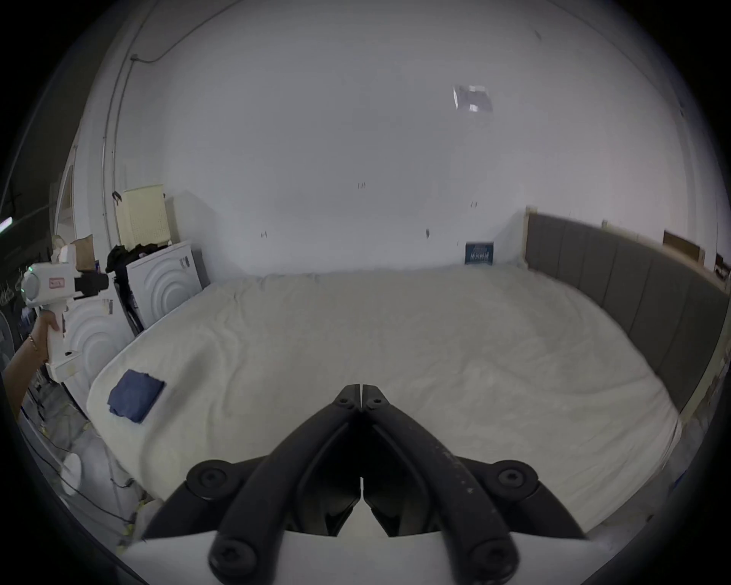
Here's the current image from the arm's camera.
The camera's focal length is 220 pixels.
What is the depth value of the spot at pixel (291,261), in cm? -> 125.2 cm.
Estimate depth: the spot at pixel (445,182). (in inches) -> 38.8 in.
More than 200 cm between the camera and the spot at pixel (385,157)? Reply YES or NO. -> NO.
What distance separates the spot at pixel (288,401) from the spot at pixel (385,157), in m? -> 1.116 m.
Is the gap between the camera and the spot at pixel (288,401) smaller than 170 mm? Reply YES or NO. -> NO.
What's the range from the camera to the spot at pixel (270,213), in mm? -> 1147 mm.
